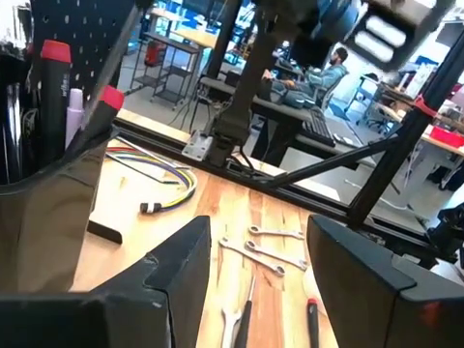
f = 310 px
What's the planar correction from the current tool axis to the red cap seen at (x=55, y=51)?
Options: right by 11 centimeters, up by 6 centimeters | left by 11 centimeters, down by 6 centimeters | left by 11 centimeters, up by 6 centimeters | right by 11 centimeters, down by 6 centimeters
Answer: left by 11 centimeters, up by 6 centimeters
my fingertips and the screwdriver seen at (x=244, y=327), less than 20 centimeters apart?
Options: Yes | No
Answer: No
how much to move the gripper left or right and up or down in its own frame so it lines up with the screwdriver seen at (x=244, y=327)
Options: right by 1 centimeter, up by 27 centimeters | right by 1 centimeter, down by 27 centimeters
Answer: right by 1 centimeter, down by 27 centimeters
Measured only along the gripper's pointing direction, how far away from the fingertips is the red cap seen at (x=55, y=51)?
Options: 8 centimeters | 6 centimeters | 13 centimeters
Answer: 8 centimeters
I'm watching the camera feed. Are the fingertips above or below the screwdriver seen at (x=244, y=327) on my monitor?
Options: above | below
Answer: above
